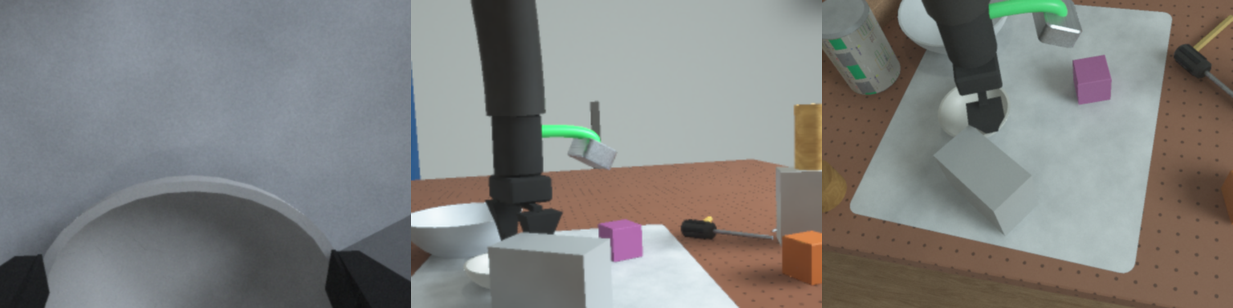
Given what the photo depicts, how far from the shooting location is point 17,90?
12.0 cm

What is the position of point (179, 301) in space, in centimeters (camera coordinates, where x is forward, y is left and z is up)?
(15.7, 0.9, -5.1)

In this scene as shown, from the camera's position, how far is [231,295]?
0.514 ft

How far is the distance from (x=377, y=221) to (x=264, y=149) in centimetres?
4.8

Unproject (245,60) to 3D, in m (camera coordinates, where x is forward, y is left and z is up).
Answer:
(0.121, -0.011, 0.025)

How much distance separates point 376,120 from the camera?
0.132 metres

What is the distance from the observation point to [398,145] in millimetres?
137

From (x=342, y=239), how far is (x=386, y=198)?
0.020m

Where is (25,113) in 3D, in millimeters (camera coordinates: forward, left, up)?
(124, 51, 11)

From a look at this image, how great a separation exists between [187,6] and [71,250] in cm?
7.5

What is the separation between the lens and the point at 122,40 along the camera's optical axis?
0.380 feet

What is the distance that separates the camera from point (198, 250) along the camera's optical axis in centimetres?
14.6

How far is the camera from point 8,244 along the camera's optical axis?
145 mm

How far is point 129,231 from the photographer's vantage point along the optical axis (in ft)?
0.462

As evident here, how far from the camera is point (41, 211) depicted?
0.459ft
